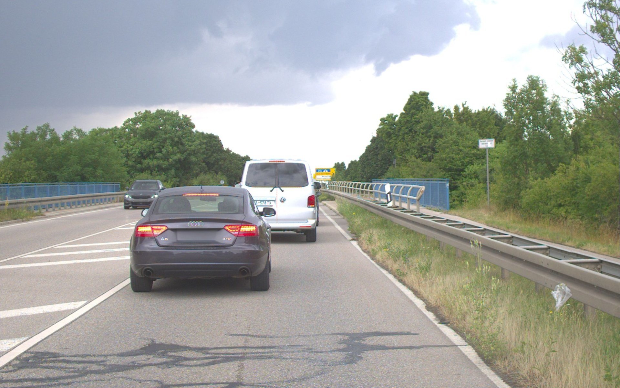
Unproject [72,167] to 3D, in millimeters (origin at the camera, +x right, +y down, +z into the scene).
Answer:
(-15044, -1451, 70592)

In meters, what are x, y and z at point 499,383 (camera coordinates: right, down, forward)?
(1.43, 1.43, 8.27)

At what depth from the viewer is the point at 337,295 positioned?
14.2 m

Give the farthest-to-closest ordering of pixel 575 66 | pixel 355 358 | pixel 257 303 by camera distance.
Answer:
pixel 575 66, pixel 257 303, pixel 355 358

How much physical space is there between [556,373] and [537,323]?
1968 millimetres

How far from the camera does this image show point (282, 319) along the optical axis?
39.4 feet

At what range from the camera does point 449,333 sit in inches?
428

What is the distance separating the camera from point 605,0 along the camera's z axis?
2363 centimetres

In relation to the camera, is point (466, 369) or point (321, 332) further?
point (321, 332)

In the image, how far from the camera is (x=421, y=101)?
79.8 meters

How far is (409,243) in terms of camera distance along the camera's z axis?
20.6m

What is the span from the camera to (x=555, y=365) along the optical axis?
317 inches

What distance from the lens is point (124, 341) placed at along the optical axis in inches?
408

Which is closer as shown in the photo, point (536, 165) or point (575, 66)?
point (575, 66)

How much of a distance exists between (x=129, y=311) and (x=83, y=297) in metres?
1.70

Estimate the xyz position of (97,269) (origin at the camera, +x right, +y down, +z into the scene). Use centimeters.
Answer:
(-355, 132, 1862)

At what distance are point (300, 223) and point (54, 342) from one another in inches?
598

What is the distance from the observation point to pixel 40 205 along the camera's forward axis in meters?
42.7

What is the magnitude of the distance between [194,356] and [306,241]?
1670 cm

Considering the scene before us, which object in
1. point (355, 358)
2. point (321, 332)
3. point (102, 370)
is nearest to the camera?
point (102, 370)

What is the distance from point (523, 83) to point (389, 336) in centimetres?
2878

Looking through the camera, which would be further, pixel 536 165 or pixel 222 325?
pixel 536 165

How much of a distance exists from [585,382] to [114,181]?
214 feet
